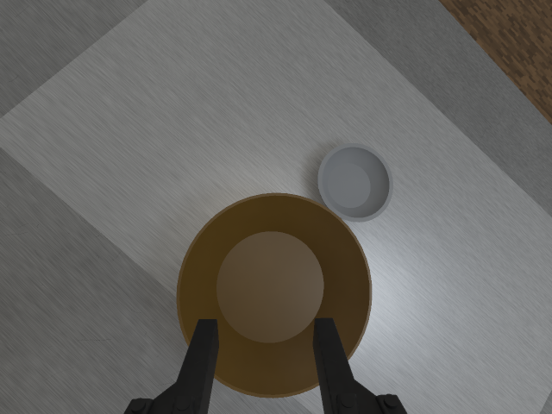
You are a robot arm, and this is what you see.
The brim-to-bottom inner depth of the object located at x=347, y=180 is 1.8 cm.
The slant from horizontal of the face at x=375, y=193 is 46°.
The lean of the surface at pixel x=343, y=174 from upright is 90°.
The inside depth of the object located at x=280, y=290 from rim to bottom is 4.2 cm.
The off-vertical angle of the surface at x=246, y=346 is 38°.
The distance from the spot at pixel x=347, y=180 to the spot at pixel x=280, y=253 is 11.3 cm.
